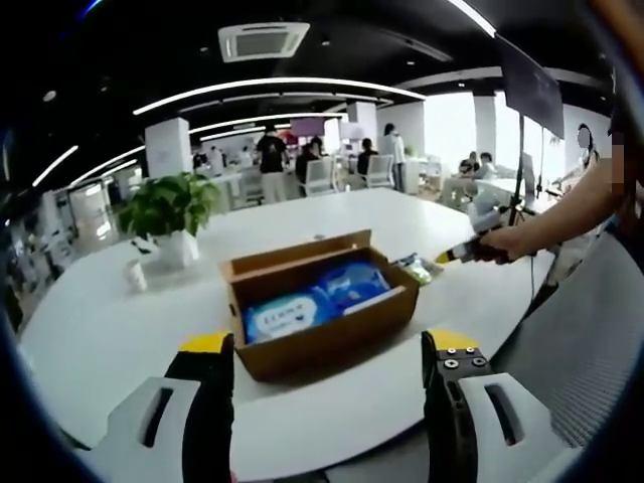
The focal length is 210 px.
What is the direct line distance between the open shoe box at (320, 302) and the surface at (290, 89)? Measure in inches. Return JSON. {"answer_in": 225.4}
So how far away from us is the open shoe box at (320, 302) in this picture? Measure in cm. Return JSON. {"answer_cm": 36.8}
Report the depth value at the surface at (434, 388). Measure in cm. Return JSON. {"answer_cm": 6.4}
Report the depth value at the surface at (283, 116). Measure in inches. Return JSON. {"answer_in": 232.2}
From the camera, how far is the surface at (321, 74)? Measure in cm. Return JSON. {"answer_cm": 383.0}
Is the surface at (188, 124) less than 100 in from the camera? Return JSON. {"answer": false}
